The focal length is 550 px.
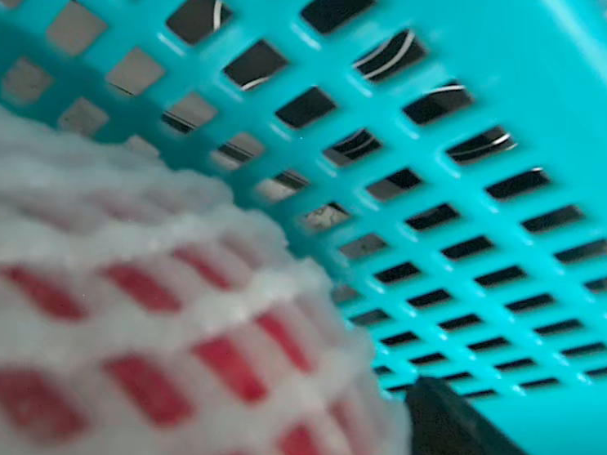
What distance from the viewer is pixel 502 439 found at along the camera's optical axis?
96 mm

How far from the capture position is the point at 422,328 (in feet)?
0.508

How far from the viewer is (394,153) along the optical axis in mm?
107

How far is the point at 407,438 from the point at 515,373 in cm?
7.4

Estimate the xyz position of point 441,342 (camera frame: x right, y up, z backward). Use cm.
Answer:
(3.2, -2.5, -16.0)

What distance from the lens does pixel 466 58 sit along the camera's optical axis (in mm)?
91

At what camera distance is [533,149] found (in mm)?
106

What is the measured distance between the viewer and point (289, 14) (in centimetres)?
8.2

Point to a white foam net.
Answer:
[25,386]

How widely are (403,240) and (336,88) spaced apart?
43 mm

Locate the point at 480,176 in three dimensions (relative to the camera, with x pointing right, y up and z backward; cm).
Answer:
(3.1, 1.0, -11.1)

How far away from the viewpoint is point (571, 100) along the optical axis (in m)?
0.098

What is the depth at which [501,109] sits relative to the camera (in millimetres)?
99
